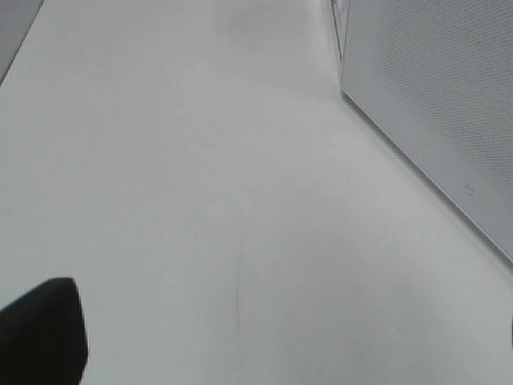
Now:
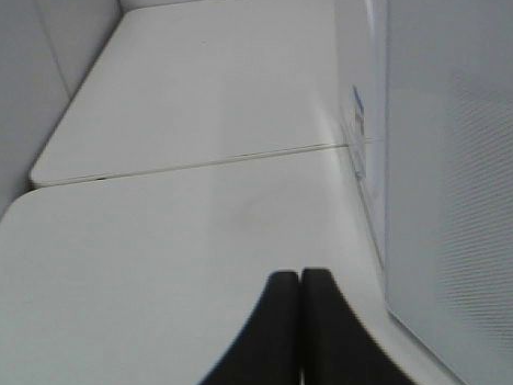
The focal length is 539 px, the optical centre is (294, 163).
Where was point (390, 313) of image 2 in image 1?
[343, 92]
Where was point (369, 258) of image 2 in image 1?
[333, 62]
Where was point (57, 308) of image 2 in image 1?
[97, 70]
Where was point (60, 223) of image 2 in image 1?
[91, 12]
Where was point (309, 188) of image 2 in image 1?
[294, 9]
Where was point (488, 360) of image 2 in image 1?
[396, 114]
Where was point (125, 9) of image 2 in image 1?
out of view
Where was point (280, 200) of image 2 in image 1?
[270, 15]
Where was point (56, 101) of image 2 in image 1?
out of view
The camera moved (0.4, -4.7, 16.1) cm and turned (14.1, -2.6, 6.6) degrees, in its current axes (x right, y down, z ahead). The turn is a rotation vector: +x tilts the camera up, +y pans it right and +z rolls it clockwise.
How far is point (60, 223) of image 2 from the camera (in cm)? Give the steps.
Same point in image 1: (91, 12)
Lens distortion: small
Without the rotation = (91, 12) rotated by (-14.1, 2.6, -6.6) degrees = (117, 171)
Parallax in x = 117 - 60 = 57 px
Pixels from centre = 117 - 294 = -177 px
Depth = (focal length × move right - pixels from centre × move ahead) / parallax = (539 × 0.4 - (-177) × 16.1) / 57 = (215.6 - (-2849.7)) / 57 = 3065.3 / 57 = 53.8 cm
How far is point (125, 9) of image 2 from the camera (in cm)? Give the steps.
Same point in image 1: out of view, so can't triangulate
Estimated depth ≈ 108.3 cm
